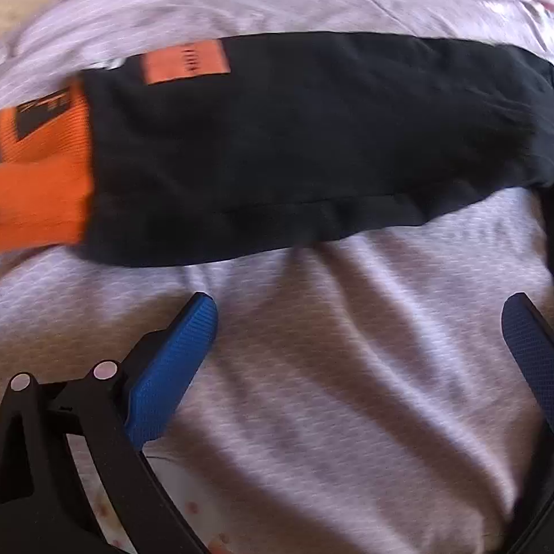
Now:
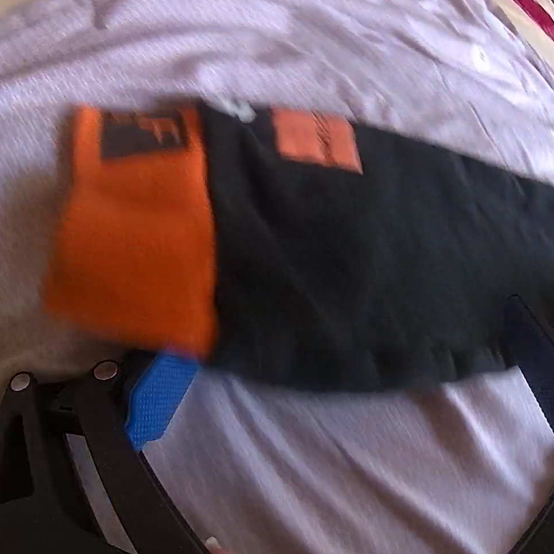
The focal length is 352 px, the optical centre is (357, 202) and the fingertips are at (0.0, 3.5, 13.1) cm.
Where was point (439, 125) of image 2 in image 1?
[327, 19]
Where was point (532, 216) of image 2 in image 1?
[454, 74]
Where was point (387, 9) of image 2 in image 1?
out of view
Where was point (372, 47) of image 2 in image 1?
out of view
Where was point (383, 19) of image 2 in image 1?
out of view
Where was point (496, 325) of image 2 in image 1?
[401, 175]
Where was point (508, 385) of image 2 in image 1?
[433, 239]
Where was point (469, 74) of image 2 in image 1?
out of view
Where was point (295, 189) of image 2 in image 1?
[163, 103]
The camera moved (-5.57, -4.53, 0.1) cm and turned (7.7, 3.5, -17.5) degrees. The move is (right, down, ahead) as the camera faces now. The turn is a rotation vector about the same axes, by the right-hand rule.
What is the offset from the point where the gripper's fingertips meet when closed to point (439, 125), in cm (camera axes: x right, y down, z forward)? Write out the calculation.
In image 1: (327, 19)
Lens distortion: noticeable, but triangulation still works here
With the camera's turn undone = (327, 19) rotated by (-7.7, -3.5, 17.5) degrees = (354, 71)
Parallax in x = 354 - 439 = -85 px
Pixels from centre = 354 - 357 = -3 px
Depth = (focal length * move right - pixels from centre * move ahead) / parallax = (352 * (-5.57) - (-3) * 0.1) / (-85) = (-1960.64 - (-0.3)) / (-85) = -1960.34 / (-85) = 23.1 cm
Right of the camera: about 5.6 cm
Down from the camera: about -5.3 cm
From the fingertips = (right, down, depth) - fingertips = (5.6, -5.3, 23.1) - (0.0, 3.5, 13.1) = (5.6, -8.8, 10.0) cm
Between the fingers? no
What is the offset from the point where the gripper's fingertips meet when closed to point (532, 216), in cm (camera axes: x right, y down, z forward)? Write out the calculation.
In image 1: (454, 74)
Lens distortion: too large to triangulate
Estimated depth: about 22.9 cm
Right of the camera: about 12.5 cm
Down from the camera: about 1.0 cm
From the fingertips = (right, down, depth) - fingertips = (12.5, 1.0, 22.9) - (0.0, 3.5, 13.1) = (12.5, -2.5, 9.8) cm
Between the fingers? no
